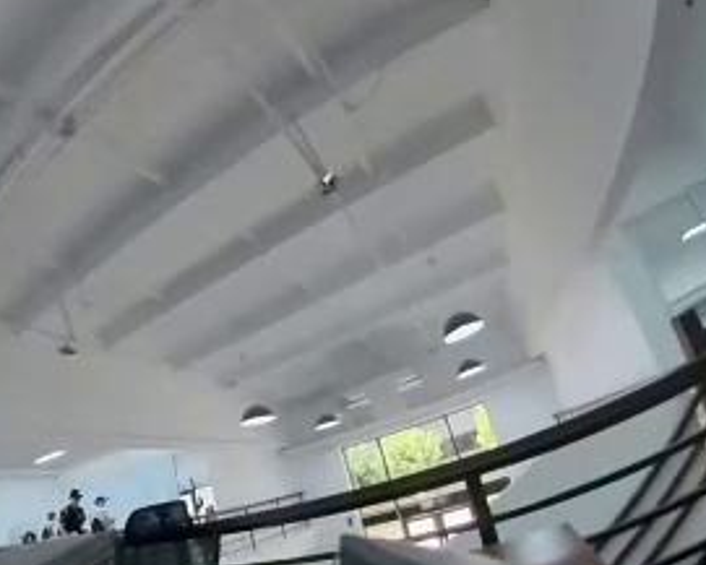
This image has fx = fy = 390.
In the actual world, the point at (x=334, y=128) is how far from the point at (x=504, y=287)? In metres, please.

4.88

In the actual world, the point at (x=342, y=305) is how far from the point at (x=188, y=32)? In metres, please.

4.70

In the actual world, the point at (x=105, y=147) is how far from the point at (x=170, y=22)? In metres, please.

1.18

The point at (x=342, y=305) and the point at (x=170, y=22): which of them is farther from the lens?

point at (x=342, y=305)

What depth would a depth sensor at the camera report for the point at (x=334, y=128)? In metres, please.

3.63

